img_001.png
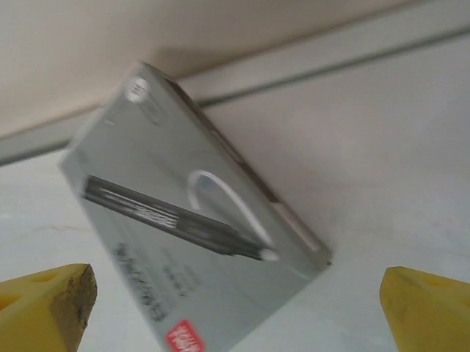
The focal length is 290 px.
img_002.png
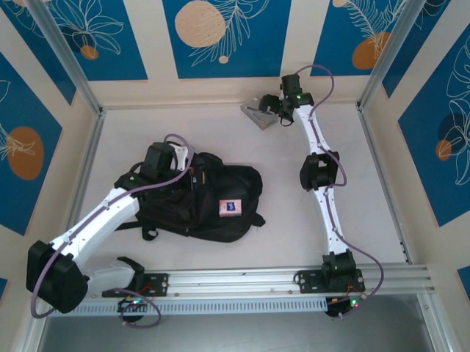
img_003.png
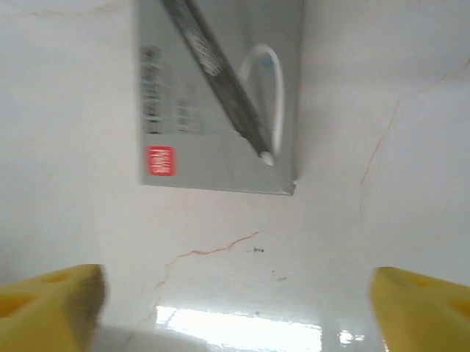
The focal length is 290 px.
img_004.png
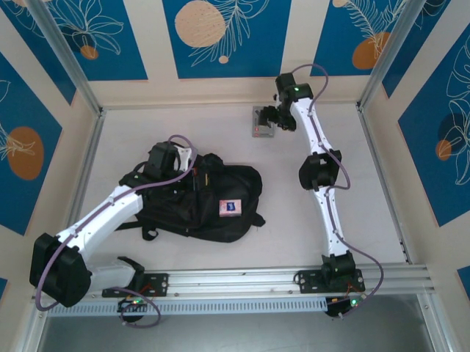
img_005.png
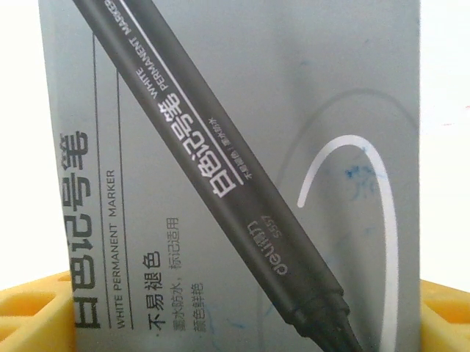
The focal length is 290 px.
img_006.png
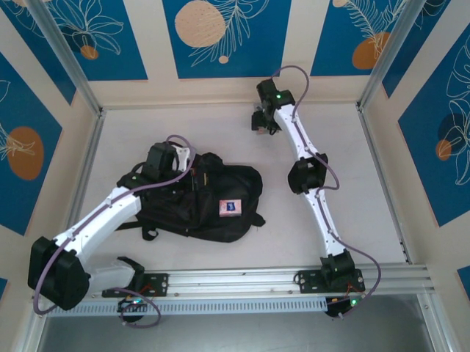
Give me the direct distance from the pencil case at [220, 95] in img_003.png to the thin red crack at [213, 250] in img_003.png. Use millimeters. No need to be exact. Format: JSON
{"result_mm": 105}
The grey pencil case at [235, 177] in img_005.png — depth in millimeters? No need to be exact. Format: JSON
{"result_mm": 58}
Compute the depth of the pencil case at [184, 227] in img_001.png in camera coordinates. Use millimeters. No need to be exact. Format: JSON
{"result_mm": 140}
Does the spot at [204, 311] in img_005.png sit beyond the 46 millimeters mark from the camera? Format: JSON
{"result": true}
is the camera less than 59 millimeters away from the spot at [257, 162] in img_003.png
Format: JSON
{"result": false}
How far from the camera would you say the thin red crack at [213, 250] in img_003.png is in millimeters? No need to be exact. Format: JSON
{"result_mm": 194}
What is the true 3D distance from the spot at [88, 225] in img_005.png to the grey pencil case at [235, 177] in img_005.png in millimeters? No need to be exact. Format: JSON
{"result_mm": 33}
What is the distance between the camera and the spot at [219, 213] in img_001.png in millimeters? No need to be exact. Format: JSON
{"result_mm": 134}
